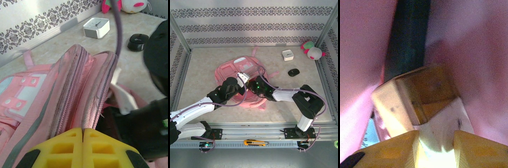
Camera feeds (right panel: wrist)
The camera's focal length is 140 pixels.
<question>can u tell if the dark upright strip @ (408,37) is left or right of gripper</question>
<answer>left</answer>
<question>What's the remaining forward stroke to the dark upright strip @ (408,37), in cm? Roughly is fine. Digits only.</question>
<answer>5</answer>
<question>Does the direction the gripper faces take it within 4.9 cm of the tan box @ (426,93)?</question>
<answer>yes</answer>
